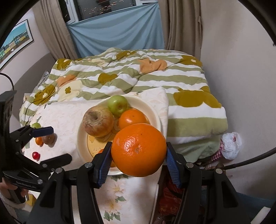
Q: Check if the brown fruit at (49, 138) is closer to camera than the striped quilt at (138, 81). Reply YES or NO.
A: YES
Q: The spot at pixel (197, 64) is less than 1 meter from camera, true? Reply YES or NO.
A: YES
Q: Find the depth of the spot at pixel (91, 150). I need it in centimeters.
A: 22.7 centimeters
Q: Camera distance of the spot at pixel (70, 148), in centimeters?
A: 24.3 centimeters
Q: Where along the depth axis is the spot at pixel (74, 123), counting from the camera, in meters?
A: 0.294 meters
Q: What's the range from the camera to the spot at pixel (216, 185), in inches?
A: 1.8 inches
